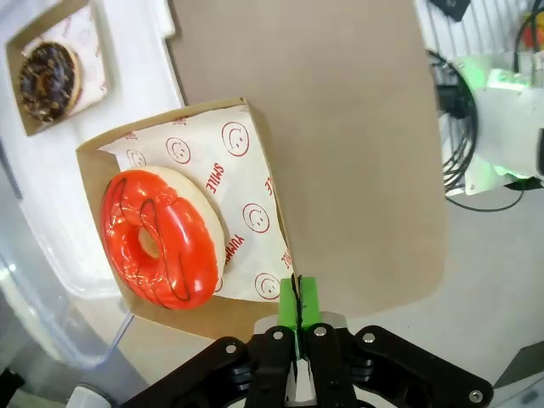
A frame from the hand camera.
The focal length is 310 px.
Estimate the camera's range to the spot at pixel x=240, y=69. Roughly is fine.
~29 centimeters
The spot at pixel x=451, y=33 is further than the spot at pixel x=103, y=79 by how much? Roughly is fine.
~12 centimeters
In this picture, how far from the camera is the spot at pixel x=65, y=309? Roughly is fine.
~37 centimeters
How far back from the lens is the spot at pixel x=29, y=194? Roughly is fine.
~30 centimeters
